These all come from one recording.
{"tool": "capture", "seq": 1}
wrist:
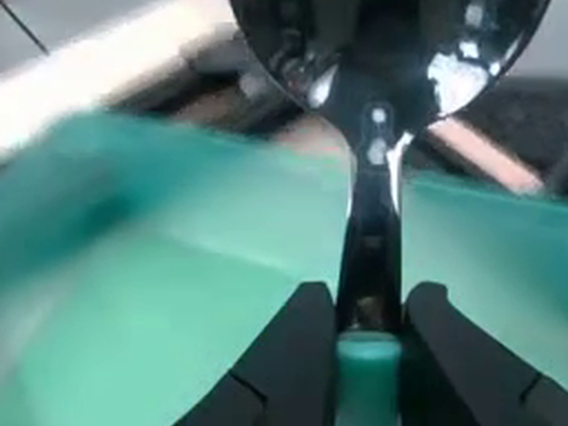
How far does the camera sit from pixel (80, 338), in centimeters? 30.9 centimetres
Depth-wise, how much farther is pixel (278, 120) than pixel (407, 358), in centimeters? 27.8 centimetres
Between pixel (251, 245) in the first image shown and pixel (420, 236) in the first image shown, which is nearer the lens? pixel (420, 236) in the first image shown
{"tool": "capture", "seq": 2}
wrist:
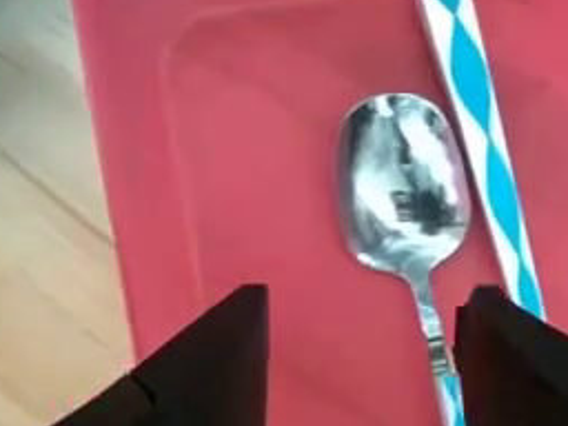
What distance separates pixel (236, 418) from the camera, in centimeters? 7.9 centimetres
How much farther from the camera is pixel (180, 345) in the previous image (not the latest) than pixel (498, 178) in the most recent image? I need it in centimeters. 9.2 centimetres
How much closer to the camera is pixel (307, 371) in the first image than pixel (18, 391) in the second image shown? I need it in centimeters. 12.9 centimetres
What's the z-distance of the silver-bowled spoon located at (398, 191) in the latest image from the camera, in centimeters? 19.1 centimetres
